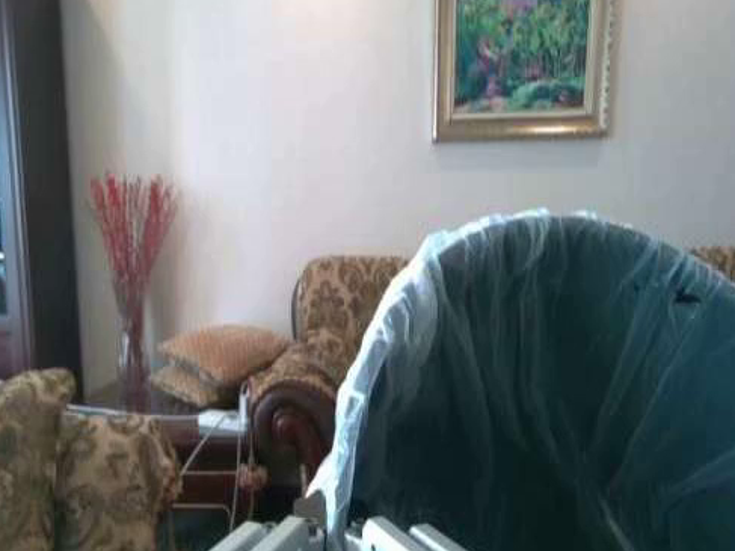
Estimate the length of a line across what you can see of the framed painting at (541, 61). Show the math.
Real span ~ 79.4 cm
Endpoints: (436, 61), (608, 61)
Apparent span = 608 - 436 = 172 px
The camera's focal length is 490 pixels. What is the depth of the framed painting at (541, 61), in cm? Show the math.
Distance = focal length * real span / apparent span = 490 * 79.4 / 172 = 226.2 cm
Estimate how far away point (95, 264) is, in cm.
253.7
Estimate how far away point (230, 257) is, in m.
2.48
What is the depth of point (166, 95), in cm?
243.4
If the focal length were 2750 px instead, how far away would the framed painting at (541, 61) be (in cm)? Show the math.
Distance = focal length * real span / apparent span = 2750 * 79.4 / 172 = 1269.5 cm
